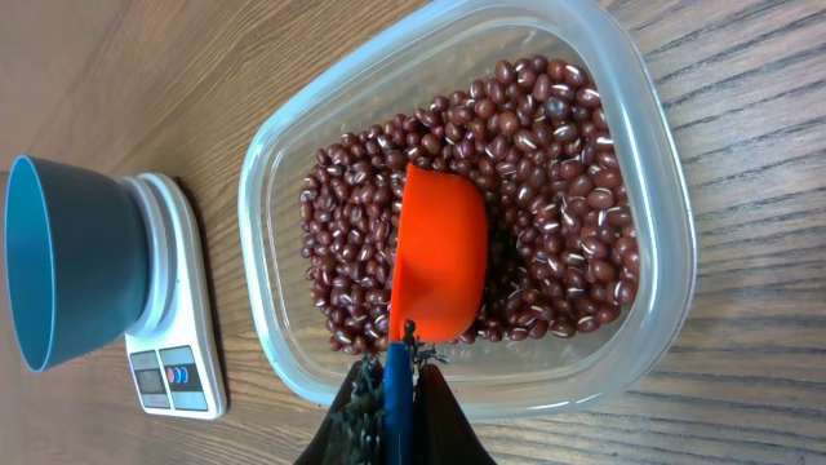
After spinning the image a full circle, would the scale seen at [171, 340] lie right or left of centre? Format: JSON
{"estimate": "left"}

A hand reaching in from which edge of the photo is more likely to knock the scale seen at [171, 340], right or left? Format: JSON
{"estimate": "left"}

